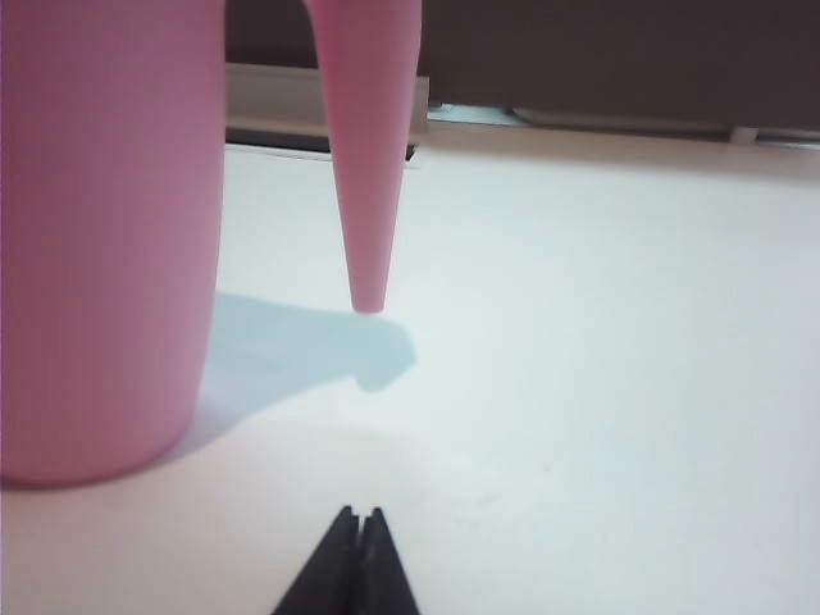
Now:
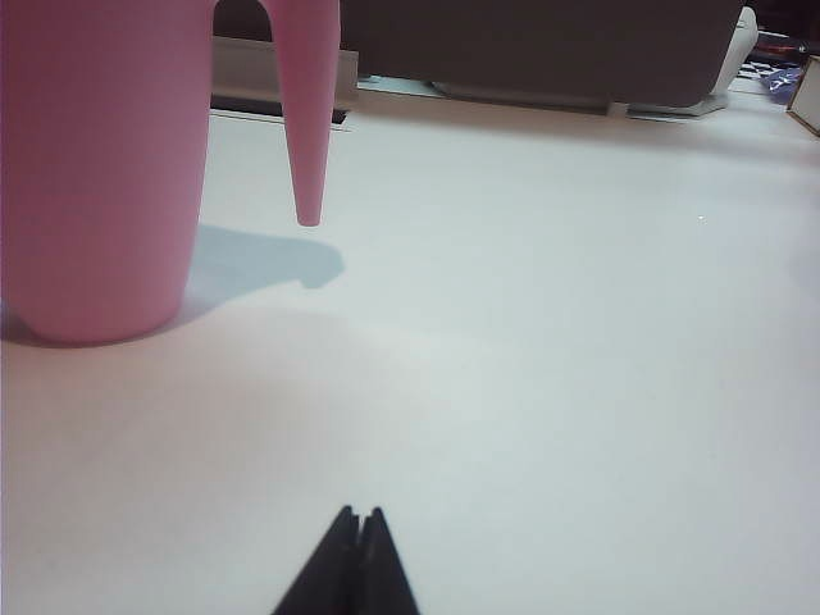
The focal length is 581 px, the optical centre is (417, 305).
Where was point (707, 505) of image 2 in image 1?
out of view
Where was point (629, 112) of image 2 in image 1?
[758, 137]
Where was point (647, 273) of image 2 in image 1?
out of view
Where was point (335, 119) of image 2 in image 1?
[405, 158]
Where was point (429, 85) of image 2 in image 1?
[510, 113]
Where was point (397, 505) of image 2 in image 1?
out of view
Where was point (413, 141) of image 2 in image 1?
[495, 180]
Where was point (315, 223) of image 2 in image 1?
[376, 310]
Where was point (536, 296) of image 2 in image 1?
[687, 405]
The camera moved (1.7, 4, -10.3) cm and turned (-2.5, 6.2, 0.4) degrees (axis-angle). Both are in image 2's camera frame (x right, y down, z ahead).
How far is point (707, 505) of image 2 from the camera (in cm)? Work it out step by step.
Same point in image 1: out of view, so can't triangulate
Depth by eye ≈ 26.4 cm
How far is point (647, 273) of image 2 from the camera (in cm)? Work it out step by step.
Same point in image 1: out of view, so can't triangulate
Depth by eye ≈ 42.8 cm
